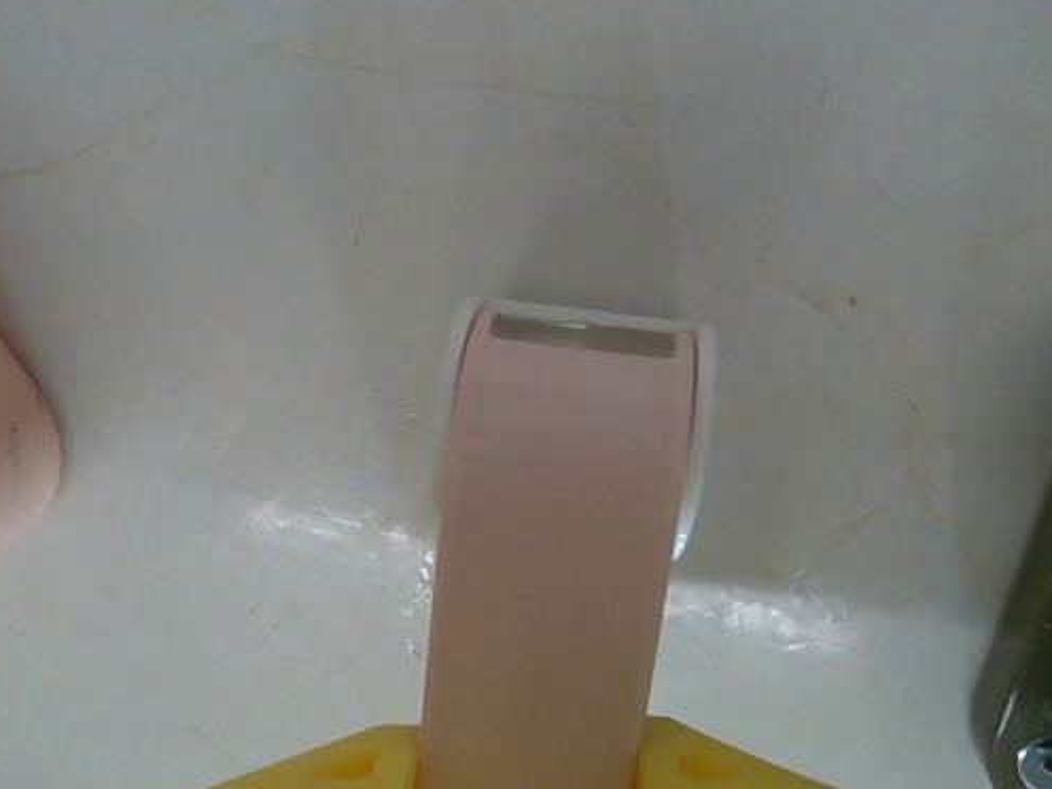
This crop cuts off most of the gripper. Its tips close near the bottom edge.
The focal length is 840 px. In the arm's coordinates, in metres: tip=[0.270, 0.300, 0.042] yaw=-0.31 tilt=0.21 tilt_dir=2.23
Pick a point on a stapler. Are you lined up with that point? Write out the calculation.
Stapler: pixel (550, 573)
Spot straight below the gripper: (525, 764)
Gap right in the picture ≈ 0.004 m
Gap up in the picture ≈ 0.027 m
Picture right, in the arm's axes = (cos(yaw), sin(yaw)) = (cos(-0.31), sin(-0.31)) = (0.952, -0.305)
Picture up, in the arm's axes = (-sin(yaw), cos(yaw)) = (0.305, 0.952)
Move = gap right × picture right + gap up × picture up = 0.004 × (0.952, -0.305) + 0.027 × (0.305, 0.952) = (0.012, 0.024) m
Target = tip + move = (0.270, 0.300) + (0.012, 0.024) = (0.282, 0.324) m
Distance to move = √(0.012² + 0.024²) = 0.027 m
Lined up (within 0.02 m)? 0.027 ≥ 0.02, so no
